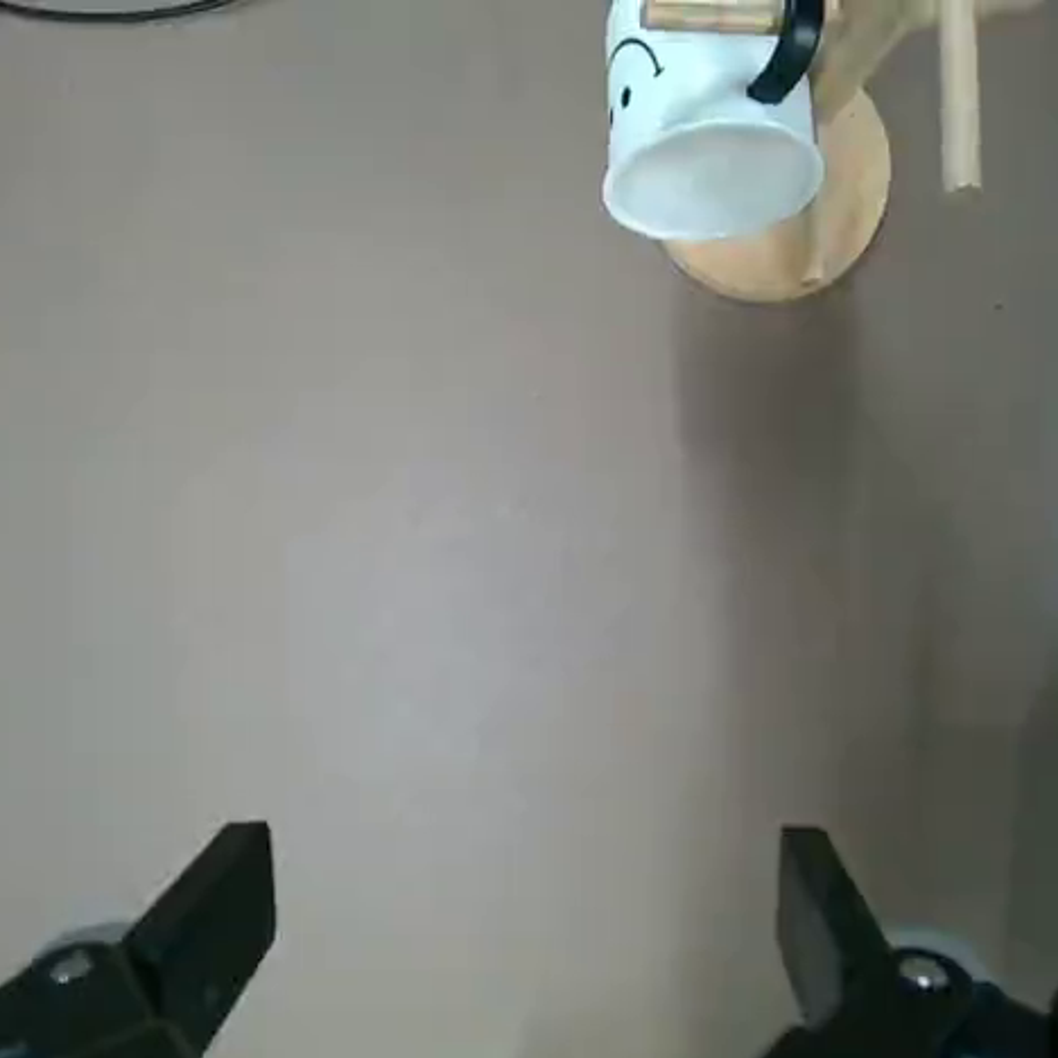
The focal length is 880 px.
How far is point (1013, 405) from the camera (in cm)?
57.0
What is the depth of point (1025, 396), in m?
0.569
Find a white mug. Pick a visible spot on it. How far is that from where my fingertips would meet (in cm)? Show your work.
Where the fingertips would meet: at (531, 839), depth ≈ 15.6 cm
White mug: at (713, 163), depth ≈ 36.8 cm
Forward = object depth − fingertip depth = 36.8 − 15.6 = 21.2 cm
Right of the fingertips ≈ 6.5 cm
Down from the fingertips ≈ -21.5 cm
Distance = √(forward² + right² + down²) = √(21.2² + 6.5² + (-21.5)²) = 30.9 cm
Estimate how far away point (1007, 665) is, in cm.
59.8
